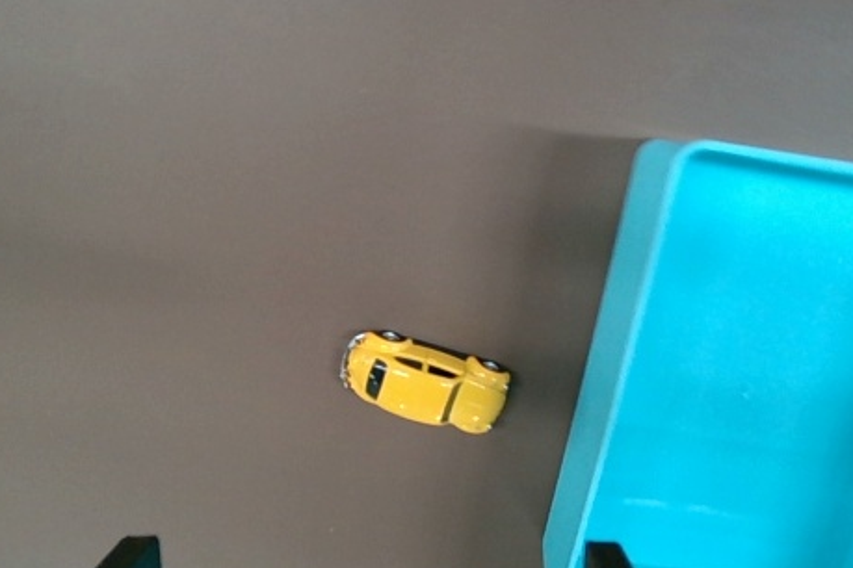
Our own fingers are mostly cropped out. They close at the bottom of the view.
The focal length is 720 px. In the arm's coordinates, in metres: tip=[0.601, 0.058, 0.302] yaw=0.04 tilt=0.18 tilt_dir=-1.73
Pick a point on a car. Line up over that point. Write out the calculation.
Car: pixel (432, 385)
Where the gripper would land: (420, 250)
Offset right in the picture: about 0.007 m
Offset up in the picture: about -0.078 m
Picture right, in the arm's axes = (cos(yaw), sin(yaw)) = (cos(0.04), sin(0.04)) = (0.999, 0.040)
Picture up, in the arm's axes = (-sin(yaw), cos(yaw)) = (-0.040, 0.999)
Move = offset right * picture right + offset up * picture up = 0.007 * (0.999, 0.040) + (-0.078) * (-0.040, 0.999) = (0.010, -0.078) m
Target = tip + move = (0.601, 0.058) + (0.010, -0.078) = (0.611, -0.020) m
Length of the move = sqrt(0.010^2 + (-0.078)^2) = 0.079 m
Lined up to begin with (within 0.02 m)? 0.079 >= 0.02, so no
